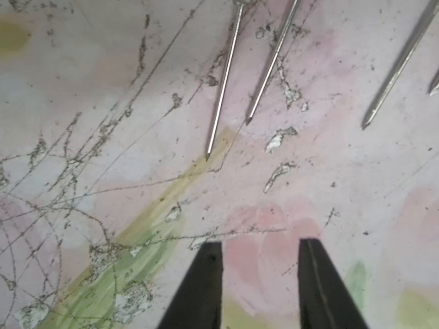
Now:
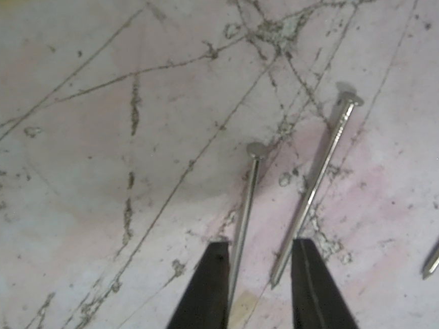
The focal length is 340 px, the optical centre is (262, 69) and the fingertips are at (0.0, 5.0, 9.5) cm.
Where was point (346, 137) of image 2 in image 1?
[305, 2]
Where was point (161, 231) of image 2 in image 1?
[165, 67]
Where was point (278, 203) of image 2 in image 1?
[254, 53]
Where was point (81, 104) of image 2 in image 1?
out of view
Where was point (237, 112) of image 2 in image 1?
out of view
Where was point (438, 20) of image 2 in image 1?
out of view
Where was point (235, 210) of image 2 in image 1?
[222, 55]
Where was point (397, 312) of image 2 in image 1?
[343, 160]
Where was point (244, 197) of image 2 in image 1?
[229, 44]
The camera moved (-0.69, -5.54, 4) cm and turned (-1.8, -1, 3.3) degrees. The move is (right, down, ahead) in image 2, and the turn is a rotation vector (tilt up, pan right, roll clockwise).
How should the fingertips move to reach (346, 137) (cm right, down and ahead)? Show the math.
In image 1: (305, 2)
Lens distortion: small
Corrected for the turn = (305, 2) rotated by (1.8, 1, -3.3) degrees = (307, -12)
Shift in y = -12 - 137 = -149 px
Pixels from centre = -12 - 69 = -81 px
Depth = (focal length * move down - pixels from centre * move ahead) / shift = (340 * (-5.54) - (-81) * 4) / (-149) = (-1883.6 - (-324)) / (-149) = -1559.6 / (-149) = 10.5 cm
Right of the camera = (x - centre x) * depth / focal length = (346 - 262) * 10.5 / 340 = 2.6 cm
Down from the camera = (y - centre y) * depth / focal length = (137 - 69) * 10.5 / 340 = 2.1 cm
From the fingertips = (right, down, depth) - fingertips = (2.6, 2.1, 10.5) - (0.0, 5.0, 9.5) = (2.6, -2.9, 1.0) cm
Between the fingers? no
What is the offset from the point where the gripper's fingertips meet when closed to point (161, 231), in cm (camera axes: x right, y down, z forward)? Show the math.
In image 1: (165, 67)
Lens distortion: small
Corrected for the turn = (165, 67) rotated by (1.8, 1, -3.3) degrees = (171, 62)
Shift in y = 62 - 231 = -169 px
Pixels from centre = 62 - 69 = -7 px
Depth = (focal length * move down - pixels from centre * move ahead) / shift = (340 * (-5.54) - (-7) * 4) / (-169) = (-1883.6 - (-28)) / (-169) = -1855.6 / (-169) = 11.0 cm
Right of the camera ~ -3.3 cm
Down from the camera ~ 4.9 cm
From the fingertips = (right, down, depth) - fingertips = (-3.3, 4.9, 11.0) - (0.0, 5.0, 9.5) = (-3.3, -0.1, 1.5) cm
Between the fingers? maybe
